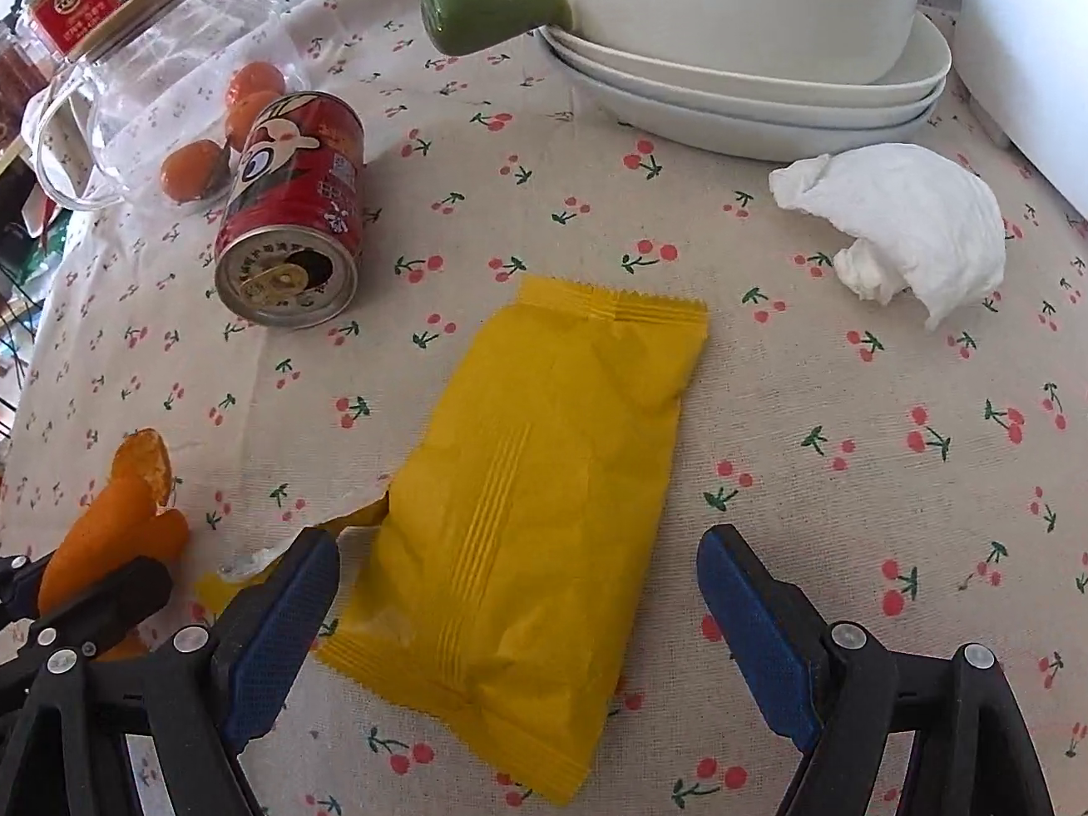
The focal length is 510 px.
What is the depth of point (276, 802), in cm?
10.2
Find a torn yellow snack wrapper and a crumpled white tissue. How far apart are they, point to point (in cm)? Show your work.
Torn yellow snack wrapper: pixel (542, 477), depth ≈ 10.8 cm
Crumpled white tissue: pixel (900, 227), depth ≈ 10.2 cm
Gap in the image plane ≈ 11.4 cm
Depth gap = 10.8 - 10.2 = 0.6 cm
Distance = sqrt(gap in the image plane^2 + depth gap^2) = sqrt(11.4^2 + 0.6^2) = 11.4 cm
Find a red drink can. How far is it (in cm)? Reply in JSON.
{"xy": [293, 202], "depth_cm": 13.6}
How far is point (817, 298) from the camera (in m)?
0.13
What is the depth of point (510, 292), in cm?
15.6
